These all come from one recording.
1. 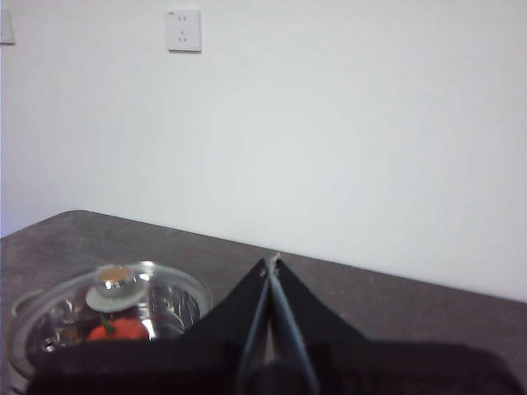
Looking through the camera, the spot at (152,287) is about 22 inches away.
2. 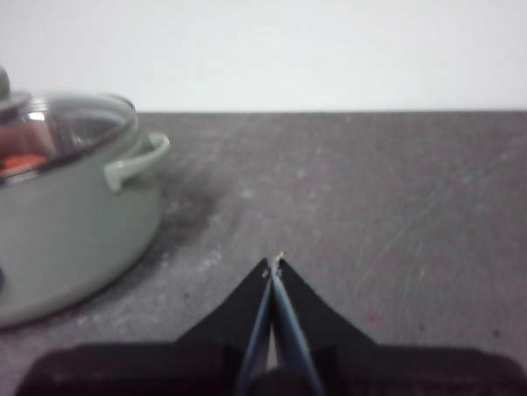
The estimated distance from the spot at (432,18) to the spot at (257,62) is 13 inches.
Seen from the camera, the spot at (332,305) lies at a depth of 13 inches.
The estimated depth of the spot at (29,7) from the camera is 32 inches.
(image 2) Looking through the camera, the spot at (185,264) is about 15 inches away.
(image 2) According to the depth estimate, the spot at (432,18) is 26 inches from the camera.
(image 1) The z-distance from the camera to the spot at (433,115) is 29 inches.
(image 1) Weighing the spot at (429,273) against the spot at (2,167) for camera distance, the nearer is the spot at (429,273).
